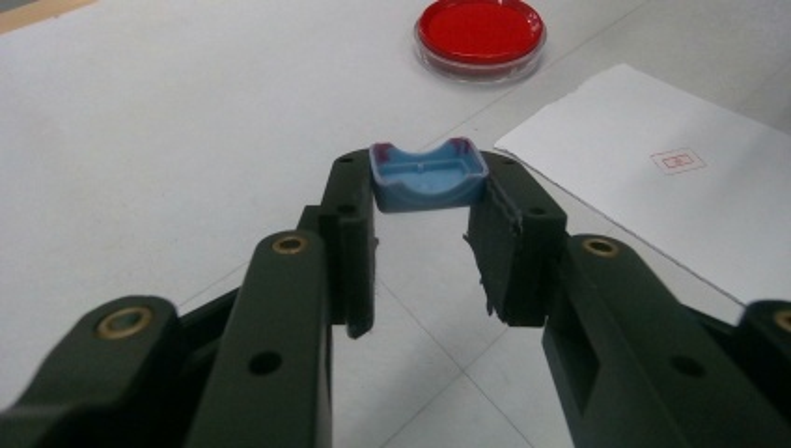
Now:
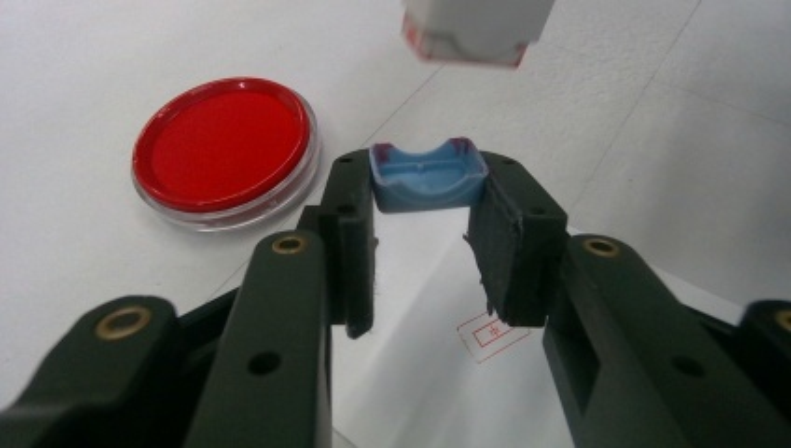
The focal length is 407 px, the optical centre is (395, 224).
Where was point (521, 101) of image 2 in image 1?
[698, 40]
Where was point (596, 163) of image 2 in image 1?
[761, 83]
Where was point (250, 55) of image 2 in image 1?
out of view
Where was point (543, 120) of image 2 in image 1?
[717, 53]
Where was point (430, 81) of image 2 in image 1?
[622, 19]
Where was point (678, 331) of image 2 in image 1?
on the gripper
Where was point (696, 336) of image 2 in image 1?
on the gripper
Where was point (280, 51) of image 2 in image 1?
out of view
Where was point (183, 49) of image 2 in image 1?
out of view
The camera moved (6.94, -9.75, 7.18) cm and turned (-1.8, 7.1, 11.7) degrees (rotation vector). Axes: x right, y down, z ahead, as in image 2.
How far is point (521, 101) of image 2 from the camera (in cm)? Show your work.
Match in image 1: (698, 40)
Lens distortion: small
Corrected for the turn = (698, 40) rotated by (1.8, -7.1, -11.7) degrees = (589, -11)
Shift in y = -11 - 101 = -112 px
Pixels from centre = -11 - 224 = -235 px
Depth = (focal length × move down - pixels from centre × move ahead) / shift = (407 × (-9.75) - (-235) × 7.18) / (-112) = (-3968.25 - (-1687.3)) / (-112) = -2280.95 / (-112) = 20.4 cm
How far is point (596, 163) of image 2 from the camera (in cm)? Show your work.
Match in image 1: (761, 83)
Lens distortion: small
Corrected for the turn = (761, 83) rotated by (1.8, -7.1, -11.7) degrees = (650, 21)
Shift in y = 21 - 163 = -142 px
Pixels from centre = 21 - 224 = -203 px
Depth = (focal length × move down - pixels from centre × move ahead) / shift = (407 × (-9.75) - (-203) × 7.18) / (-142) = (-3968.25 - (-1457.54)) / (-142) = -2510.71 / (-142) = 17.7 cm
